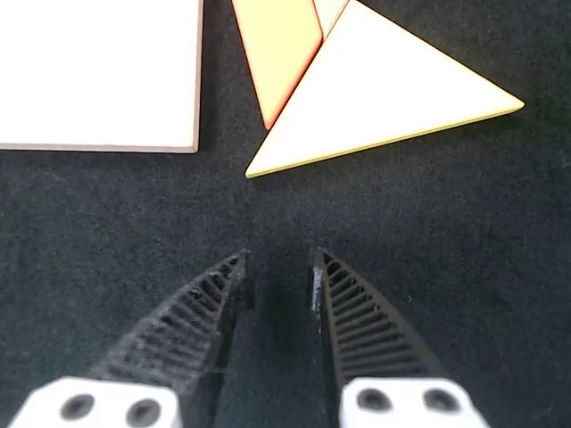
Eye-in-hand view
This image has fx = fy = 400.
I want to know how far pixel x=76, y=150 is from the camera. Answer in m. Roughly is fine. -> About 0.14 meters.
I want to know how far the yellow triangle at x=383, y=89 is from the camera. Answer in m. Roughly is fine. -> About 0.14 meters.
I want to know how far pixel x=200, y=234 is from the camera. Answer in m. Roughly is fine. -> About 0.14 meters.
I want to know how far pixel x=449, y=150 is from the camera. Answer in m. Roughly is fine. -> About 0.14 meters.
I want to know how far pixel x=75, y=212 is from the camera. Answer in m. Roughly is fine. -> About 0.14 meters.
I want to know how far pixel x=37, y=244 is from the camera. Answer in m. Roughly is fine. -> About 0.14 meters.
